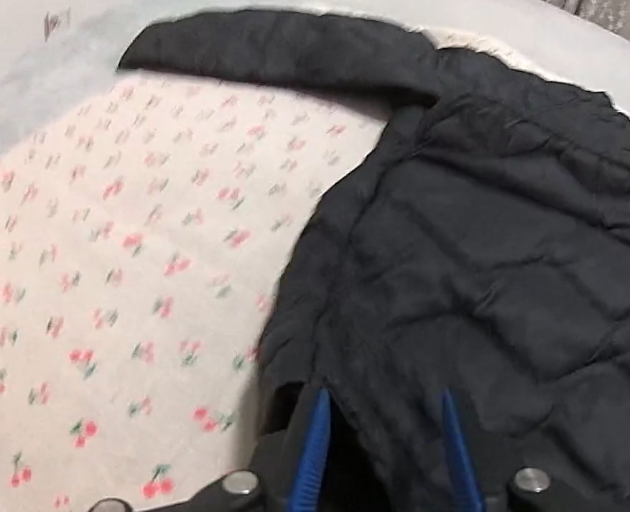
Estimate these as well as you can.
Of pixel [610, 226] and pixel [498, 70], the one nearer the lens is pixel [610, 226].
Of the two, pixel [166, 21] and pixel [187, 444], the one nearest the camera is pixel [187, 444].
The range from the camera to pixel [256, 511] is 7.1 cm.
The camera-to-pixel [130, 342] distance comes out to 21.8 cm.
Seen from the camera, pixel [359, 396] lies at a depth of 17.9 cm.
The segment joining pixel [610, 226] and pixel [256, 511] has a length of 30.1 cm.
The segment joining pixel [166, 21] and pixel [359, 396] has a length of 51.5 cm.
